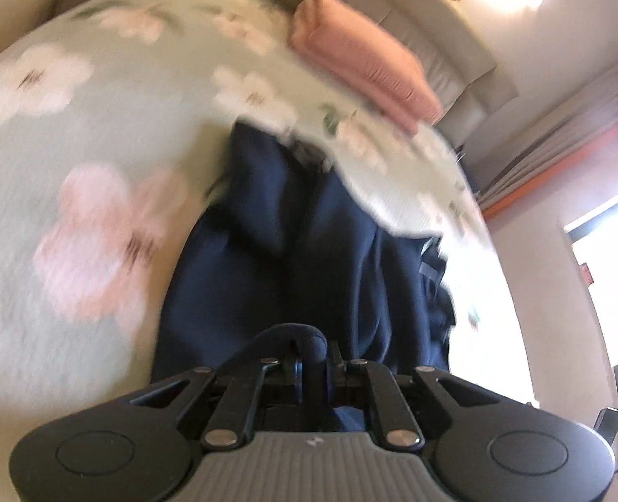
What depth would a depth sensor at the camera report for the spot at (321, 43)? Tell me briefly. Depth: 0.818 m.
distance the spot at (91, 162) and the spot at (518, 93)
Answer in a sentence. I get 2.142 m.
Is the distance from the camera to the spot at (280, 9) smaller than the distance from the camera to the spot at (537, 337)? Yes.
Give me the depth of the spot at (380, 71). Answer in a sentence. The spot at (380, 71) sits about 0.903 m away.
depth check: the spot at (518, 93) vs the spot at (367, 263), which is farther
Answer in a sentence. The spot at (518, 93) is farther.
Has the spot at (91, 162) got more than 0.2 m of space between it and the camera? Yes.
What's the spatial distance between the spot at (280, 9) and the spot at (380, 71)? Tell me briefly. Somewhere around 0.574 m.
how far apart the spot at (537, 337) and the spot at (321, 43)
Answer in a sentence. My estimate is 1.886 m.
